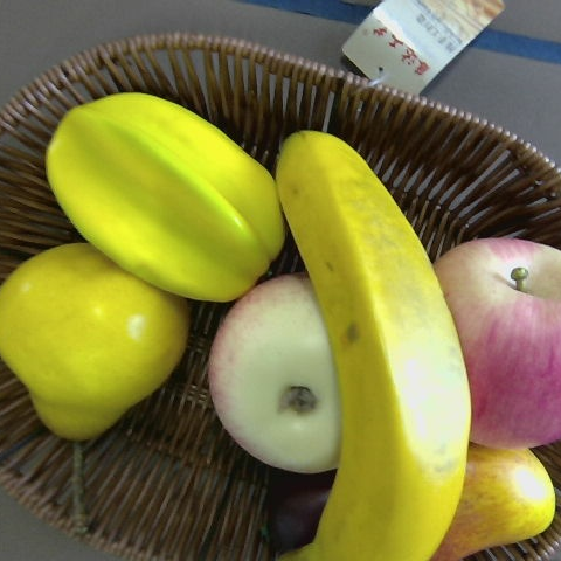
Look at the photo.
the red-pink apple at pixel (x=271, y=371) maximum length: 7.1 cm
